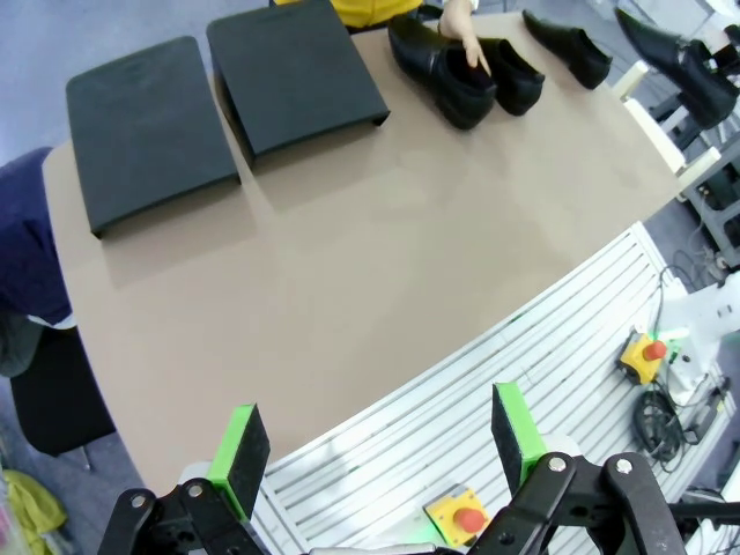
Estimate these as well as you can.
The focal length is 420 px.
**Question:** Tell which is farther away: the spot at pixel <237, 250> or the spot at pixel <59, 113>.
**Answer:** The spot at pixel <59, 113>

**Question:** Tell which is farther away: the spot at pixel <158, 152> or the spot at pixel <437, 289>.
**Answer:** The spot at pixel <437, 289>

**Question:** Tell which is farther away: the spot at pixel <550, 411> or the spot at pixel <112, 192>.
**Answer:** The spot at pixel <550, 411>

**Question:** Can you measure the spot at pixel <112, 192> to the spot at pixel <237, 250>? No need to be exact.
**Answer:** 191 mm

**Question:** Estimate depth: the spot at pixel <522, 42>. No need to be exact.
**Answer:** 839 mm

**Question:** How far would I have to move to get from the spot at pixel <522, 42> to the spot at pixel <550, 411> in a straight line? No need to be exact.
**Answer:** 818 mm

